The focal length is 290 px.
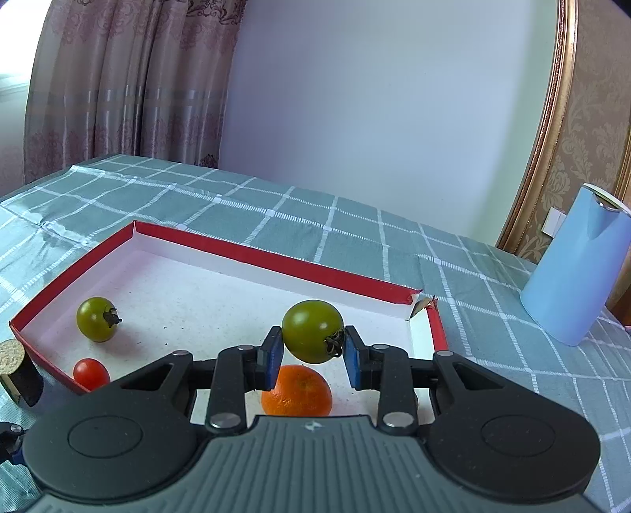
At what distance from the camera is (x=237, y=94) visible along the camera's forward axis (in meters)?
1.107

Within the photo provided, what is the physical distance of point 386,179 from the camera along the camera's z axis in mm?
1020

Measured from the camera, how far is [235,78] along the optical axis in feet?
3.528

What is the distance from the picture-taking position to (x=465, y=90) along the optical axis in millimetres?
772

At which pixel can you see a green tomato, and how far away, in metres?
(312, 330), 0.129 metres

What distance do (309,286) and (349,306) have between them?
0.145ft

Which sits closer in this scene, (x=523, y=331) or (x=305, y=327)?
(x=305, y=327)

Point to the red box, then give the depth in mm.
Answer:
[237,259], 285 mm

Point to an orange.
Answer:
[297, 392]

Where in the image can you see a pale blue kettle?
(574, 272)

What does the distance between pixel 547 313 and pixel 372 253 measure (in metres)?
0.297

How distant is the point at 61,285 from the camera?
181 millimetres

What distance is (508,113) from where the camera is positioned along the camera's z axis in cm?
73.2

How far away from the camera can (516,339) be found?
30.4cm

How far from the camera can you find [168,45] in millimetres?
706

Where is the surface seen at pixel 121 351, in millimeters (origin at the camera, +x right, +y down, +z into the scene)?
(-142, 66, 180)

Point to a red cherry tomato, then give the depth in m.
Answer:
[91,373], 0.135 m

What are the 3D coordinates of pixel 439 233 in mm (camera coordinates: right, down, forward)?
(261, -61, 565)

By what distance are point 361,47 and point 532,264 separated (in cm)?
90.4

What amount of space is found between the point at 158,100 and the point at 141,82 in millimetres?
96

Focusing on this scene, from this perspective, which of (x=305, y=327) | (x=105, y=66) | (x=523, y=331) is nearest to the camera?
(x=305, y=327)

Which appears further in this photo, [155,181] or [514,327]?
[155,181]
